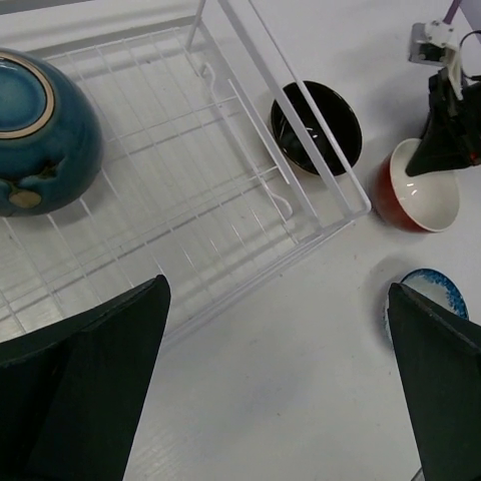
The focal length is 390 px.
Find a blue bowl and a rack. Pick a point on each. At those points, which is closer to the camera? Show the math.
Blue bowl: at (37, 130), depth ~ 25.2 cm
Rack: at (197, 200), depth ~ 41.0 cm
Depths: 25.2 < 41.0
Answer: blue bowl
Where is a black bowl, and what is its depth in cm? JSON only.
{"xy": [342, 120], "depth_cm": 46.1}
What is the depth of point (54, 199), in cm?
28.8
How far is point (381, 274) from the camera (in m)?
0.495
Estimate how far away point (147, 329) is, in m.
0.129
